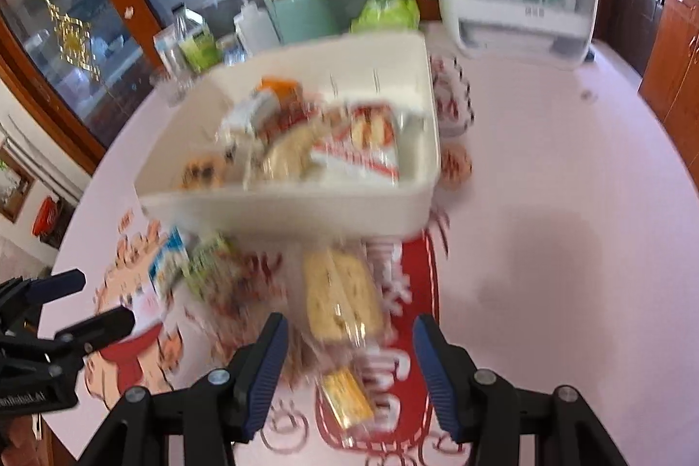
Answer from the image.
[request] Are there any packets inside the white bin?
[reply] Yes, there are several packets inside the white bin.
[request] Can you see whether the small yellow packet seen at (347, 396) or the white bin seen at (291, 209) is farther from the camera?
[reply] white bin
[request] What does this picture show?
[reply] A robot gripper is over a pale pink table with wrapped snacks on it and a white bin holding more packets.
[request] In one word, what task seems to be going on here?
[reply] Sorting
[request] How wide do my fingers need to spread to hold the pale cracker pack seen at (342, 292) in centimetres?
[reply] 5.6
